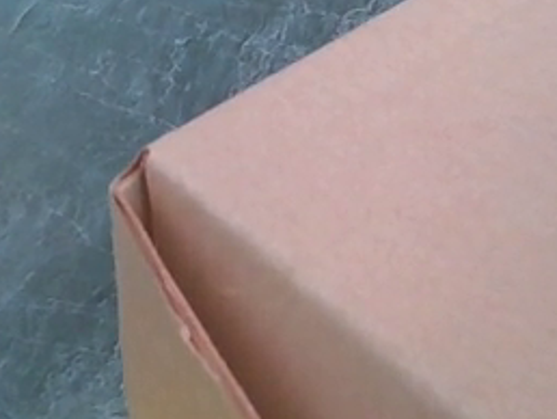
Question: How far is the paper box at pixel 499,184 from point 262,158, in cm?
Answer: Best guess: 1.8 cm.

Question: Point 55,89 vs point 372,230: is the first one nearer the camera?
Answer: no

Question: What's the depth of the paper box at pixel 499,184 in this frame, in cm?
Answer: About 6.4 cm from the camera.

